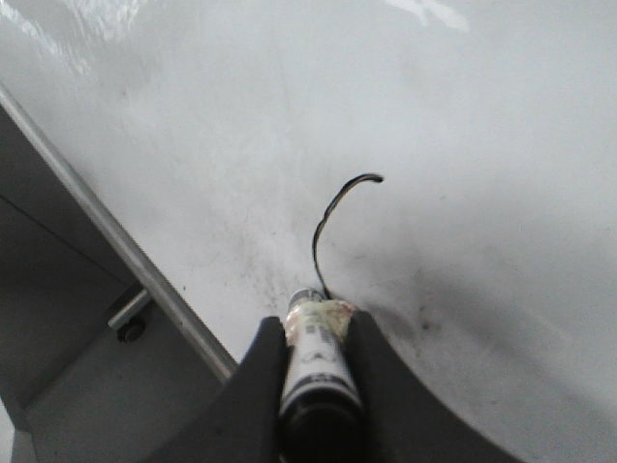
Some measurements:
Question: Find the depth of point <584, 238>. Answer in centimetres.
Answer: 12.5 centimetres from the camera.

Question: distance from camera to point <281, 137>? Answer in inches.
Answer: Point <281, 137> sits about 7.6 inches away.

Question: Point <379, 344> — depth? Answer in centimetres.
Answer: Depth: 9.4 centimetres.

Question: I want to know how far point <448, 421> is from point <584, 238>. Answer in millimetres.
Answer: Straight line: 80 millimetres.

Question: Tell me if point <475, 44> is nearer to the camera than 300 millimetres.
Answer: yes

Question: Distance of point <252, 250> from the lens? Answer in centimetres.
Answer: 22.6 centimetres.

